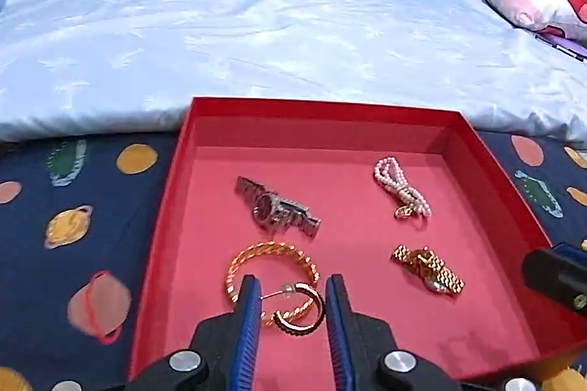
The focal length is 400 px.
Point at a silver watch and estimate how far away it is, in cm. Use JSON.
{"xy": [276, 206], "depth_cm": 27.1}
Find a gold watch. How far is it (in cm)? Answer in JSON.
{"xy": [426, 271], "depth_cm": 24.7}
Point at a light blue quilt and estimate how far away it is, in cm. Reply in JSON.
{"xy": [226, 20], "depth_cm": 49.9}
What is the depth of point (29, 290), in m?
0.21
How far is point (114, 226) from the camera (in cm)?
26.4
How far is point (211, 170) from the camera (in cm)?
31.7
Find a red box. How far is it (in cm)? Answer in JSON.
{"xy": [498, 175], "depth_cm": 27.8}
